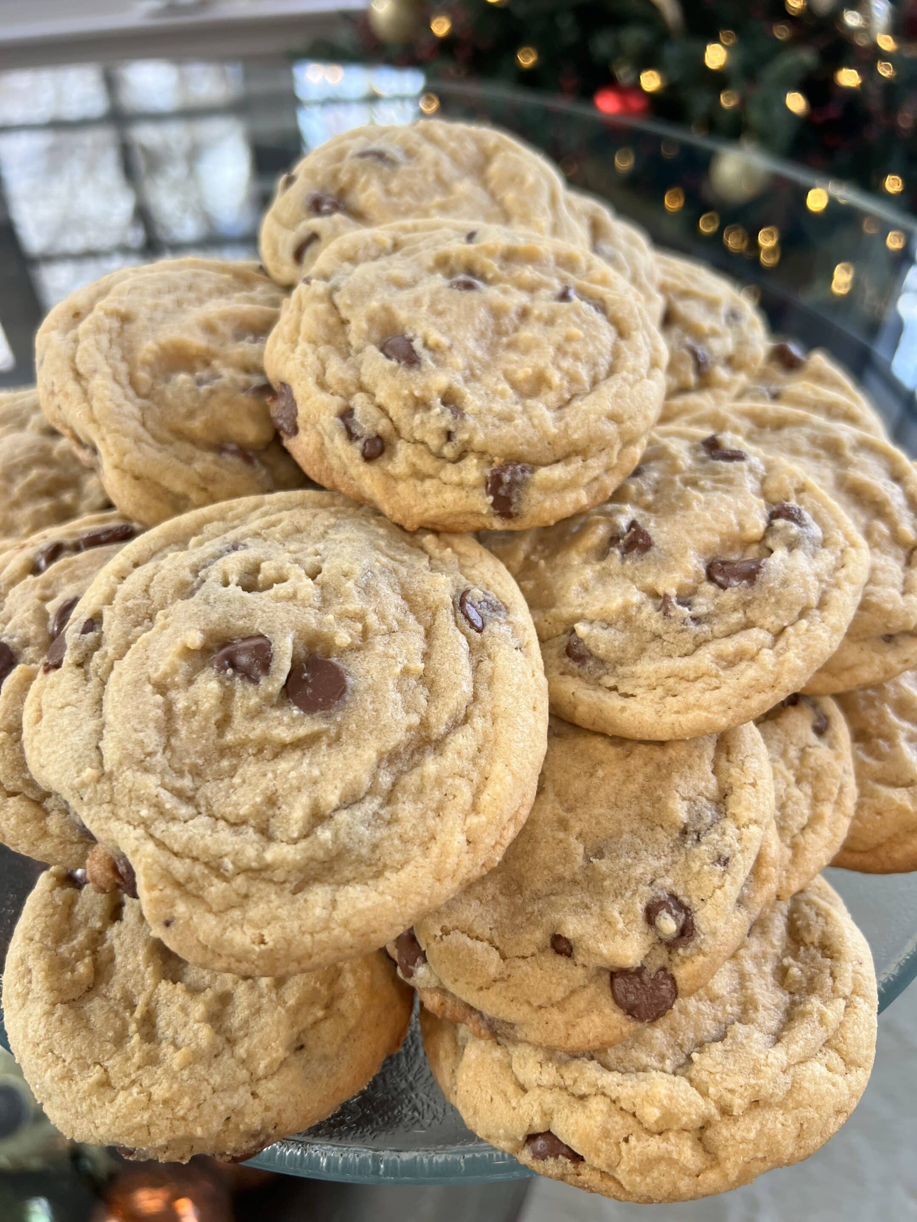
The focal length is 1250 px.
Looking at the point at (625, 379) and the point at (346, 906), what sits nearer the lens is the point at (346, 906).
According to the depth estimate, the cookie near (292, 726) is 0.19 meters from the camera.
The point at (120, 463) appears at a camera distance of 0.23 meters.
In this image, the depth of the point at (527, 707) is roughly 0.20 meters.
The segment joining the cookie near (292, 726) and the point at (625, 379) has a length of 0.09 meters.
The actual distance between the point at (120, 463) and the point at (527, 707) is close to 0.09 meters.
